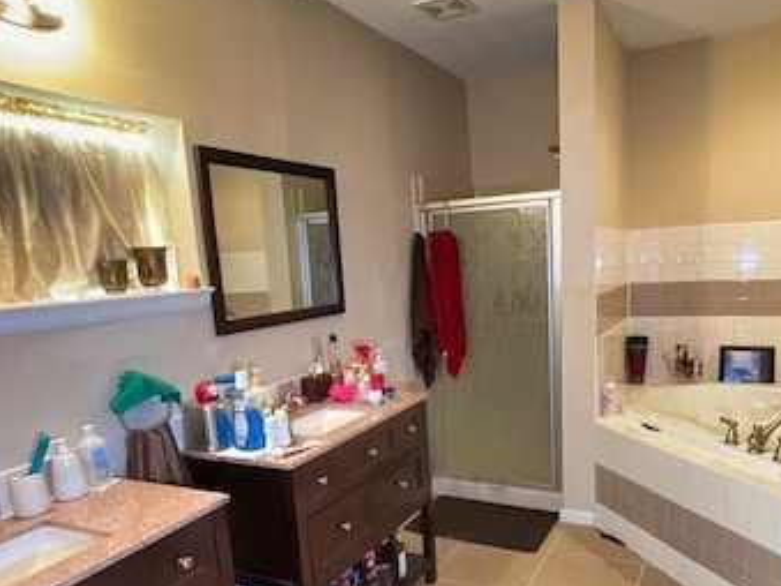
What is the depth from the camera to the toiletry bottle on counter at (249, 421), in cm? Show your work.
Edges: (246, 398), (250, 451)
Real span parallel to the image plane ≈ 16.7 cm
Span in the image = √((250 − 246)² + (451 − 398)²) = 53 px
Focal length ≈ 600 px
Distance = focal length × real span ÷ span in the image = 600 × 16.7 ÷ 53 = 189.1 cm
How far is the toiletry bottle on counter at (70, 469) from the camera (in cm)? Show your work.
Edges: (58, 437), (72, 500)
Real span parallel to the image plane ≈ 16.5 cm
Span in the image = √((72 − 58)² + (500 − 437)²) = 65 px
Distance = focal length × real span ÷ span in the image = 600 × 16.5 ÷ 65 = 152.3 cm
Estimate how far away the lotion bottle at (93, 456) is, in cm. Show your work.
Edges: (84, 425), (104, 484)
Real span parallel to the image plane ≈ 17.0 cm
Span in the image = √((104 − 84)² + (484 − 425)²) = 62 px
Distance = focal length × real span ÷ span in the image = 600 × 17.0 ÷ 62 = 164.5 cm
